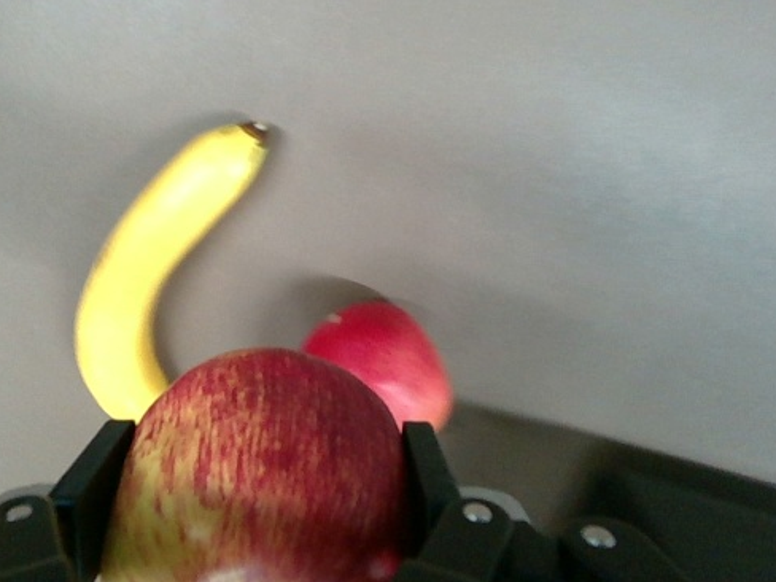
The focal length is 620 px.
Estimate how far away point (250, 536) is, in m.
0.114
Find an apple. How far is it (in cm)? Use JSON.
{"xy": [263, 488], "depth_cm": 11.8}
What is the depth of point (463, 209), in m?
0.332
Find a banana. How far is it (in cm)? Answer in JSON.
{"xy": [202, 180], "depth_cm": 29.6}
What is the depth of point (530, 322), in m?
0.348
